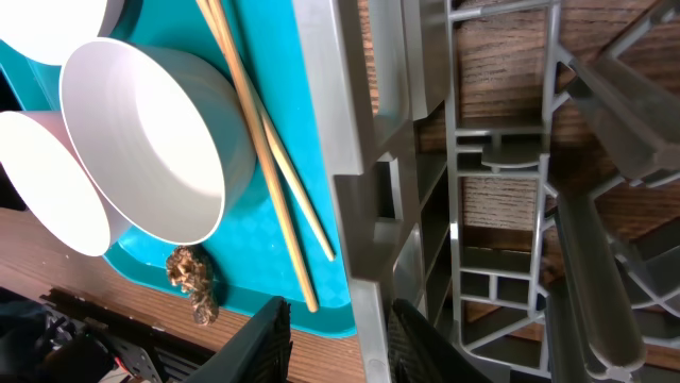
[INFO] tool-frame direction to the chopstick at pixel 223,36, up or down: Up
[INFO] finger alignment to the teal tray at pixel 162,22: Left 10.3 cm; up 7.7 cm
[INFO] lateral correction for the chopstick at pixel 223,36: Left
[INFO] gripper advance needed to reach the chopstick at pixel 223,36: 11.9 cm
